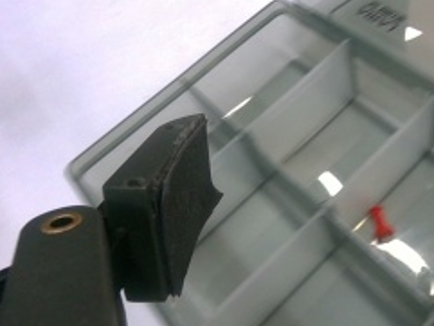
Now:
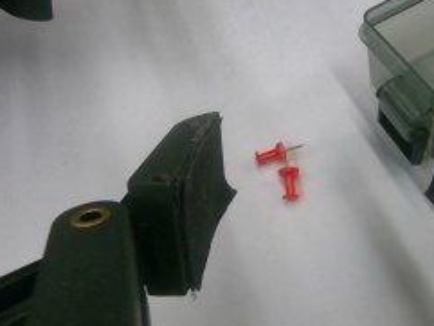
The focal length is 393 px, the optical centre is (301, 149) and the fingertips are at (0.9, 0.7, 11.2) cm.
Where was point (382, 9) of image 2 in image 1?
[87, 157]
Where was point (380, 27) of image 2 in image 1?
[88, 176]
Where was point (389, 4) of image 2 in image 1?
[91, 153]
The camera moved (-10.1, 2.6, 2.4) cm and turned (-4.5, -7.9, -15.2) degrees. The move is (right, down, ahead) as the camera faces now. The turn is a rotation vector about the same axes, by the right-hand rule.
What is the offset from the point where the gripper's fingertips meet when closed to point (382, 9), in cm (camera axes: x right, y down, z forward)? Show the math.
Same point in image 1: (87, 157)
Lens distortion: small
With the camera's turn undone = (87, 157) rotated by (4.5, 7.9, 15.2) degrees = (160, 80)
Disparity in x = 160 - 382 = -222 px
Pixels from centre = 160 - 301 = -141 px
Depth = (focal length × move right - pixels from centre × move ahead) / disparity = (393 × (-10.1) - (-141) × 2.4) / (-222) = (-3969.3 - (-338.4)) / (-222) = -3630.9 / (-222) = 16.4 cm
Right of the camera = (x - centre x) × depth / focal length = (382 - 301) × 16.4 / 393 = 3.4 cm
Down from the camera = (y - centre y) × depth / focal length = (9 - 149) × 16.4 / 393 = -5.8 cm
Offset = (right, down, depth) - fingertips = (3.4, -5.8, 16.4) - (0.9, 0.7, 11.2) = (2.5, -6.5, 5.2) cm
Is that point where the fingertips would close? no
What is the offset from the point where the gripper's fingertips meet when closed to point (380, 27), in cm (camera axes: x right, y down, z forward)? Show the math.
Same point in image 1: (88, 176)
Lens distortion: small
With the camera's turn undone = (88, 176) rotated by (4.5, 7.9, 15.2) degrees = (157, 98)
Disparity in x = 157 - 380 = -223 px
Pixels from centre = 157 - 301 = -144 px
Depth = (focal length × move right - pixels from centre × move ahead) / disparity = (393 × (-10.1) - (-144) × 2.4) / (-223) = (-3969.3 - (-345.6)) / (-223) = -3623.7 / (-223) = 16.2 cm
Right of the camera = (x - centre x) × depth / focal length = (380 - 301) × 16.2 / 393 = 3.3 cm
Down from the camera = (y - centre y) × depth / focal length = (27 - 149) × 16.2 / 393 = -5.0 cm
Offset = (right, down, depth) - fingertips = (3.3, -5.0, 16.2) - (0.9, 0.7, 11.2) = (2.4, -5.7, 5.0) cm
Is that point where the fingertips would close? no
